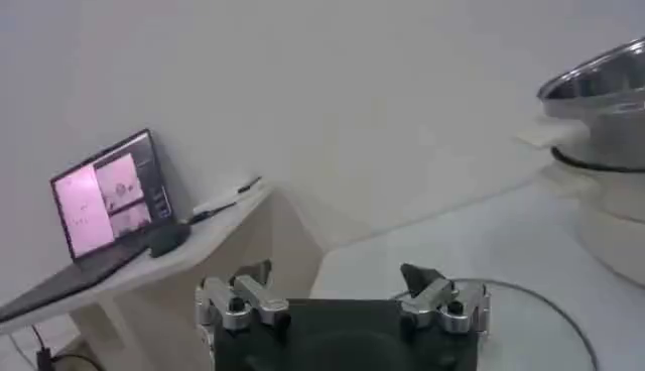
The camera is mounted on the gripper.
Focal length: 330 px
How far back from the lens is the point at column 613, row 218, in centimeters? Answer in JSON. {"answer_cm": 33.8}
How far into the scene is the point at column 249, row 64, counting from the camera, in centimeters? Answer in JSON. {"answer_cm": 72.6}
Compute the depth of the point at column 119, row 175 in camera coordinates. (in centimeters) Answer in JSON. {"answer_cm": 84.9}
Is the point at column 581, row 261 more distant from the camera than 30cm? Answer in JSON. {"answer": true}
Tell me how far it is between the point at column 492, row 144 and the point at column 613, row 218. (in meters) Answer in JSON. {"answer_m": 0.361}
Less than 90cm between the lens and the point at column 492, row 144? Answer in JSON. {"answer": true}
